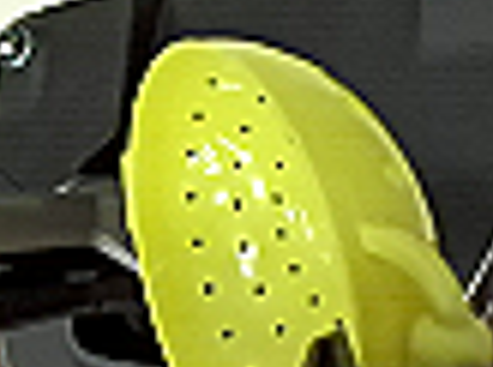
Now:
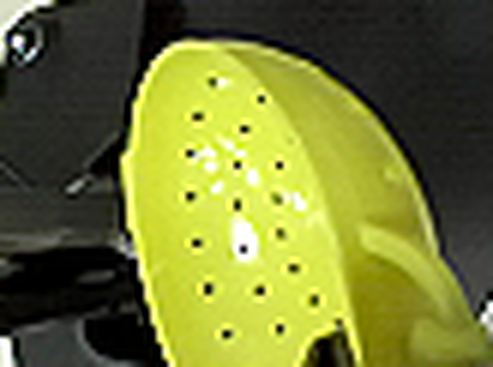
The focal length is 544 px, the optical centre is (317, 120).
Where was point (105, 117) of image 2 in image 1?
[94, 121]
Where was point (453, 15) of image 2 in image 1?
[430, 20]
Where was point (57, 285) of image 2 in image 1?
[47, 287]
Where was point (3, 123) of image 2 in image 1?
out of view
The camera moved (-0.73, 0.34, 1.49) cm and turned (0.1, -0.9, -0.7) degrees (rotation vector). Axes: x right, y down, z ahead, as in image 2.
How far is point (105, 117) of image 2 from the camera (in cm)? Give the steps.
Same point in image 1: (94, 121)
Lens distortion: small
With the camera's turn undone = (94, 121) rotated by (-0.1, 0.9, 0.7) degrees = (104, 119)
Shift in y = 119 - 117 = 2 px, too small to triangulate
Depth ~ 58.9 cm
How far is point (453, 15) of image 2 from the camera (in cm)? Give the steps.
Same point in image 1: (430, 20)
Lens distortion: small
With the camera's turn undone = (430, 20) rotated by (-0.1, 0.9, 0.7) degrees = (440, 22)
Shift in x = 440 - 453 = -13 px
Pixels from centre = 440 - 317 = 123 px
Depth = (focal length * move right - pixels from centre * move ahead) / shift = (544 * (-0.73) - 123 * 1.49) / (-13) = (-397.12 - 183.27) / (-13) = -580.39 / (-13) = 44.6 cm
